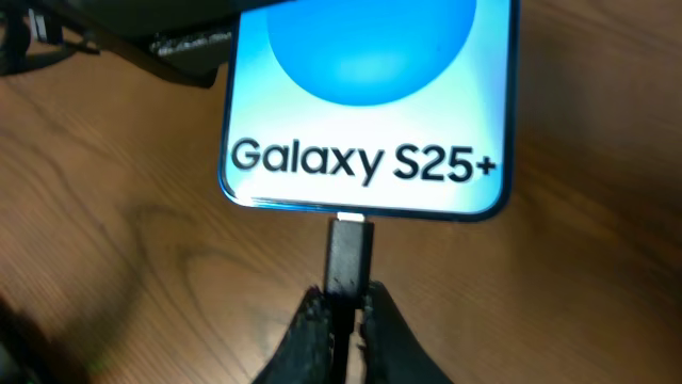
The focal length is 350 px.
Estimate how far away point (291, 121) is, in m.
0.09
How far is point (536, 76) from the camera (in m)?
0.34
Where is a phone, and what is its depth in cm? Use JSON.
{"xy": [368, 129], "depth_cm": 8.1}
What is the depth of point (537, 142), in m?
0.32
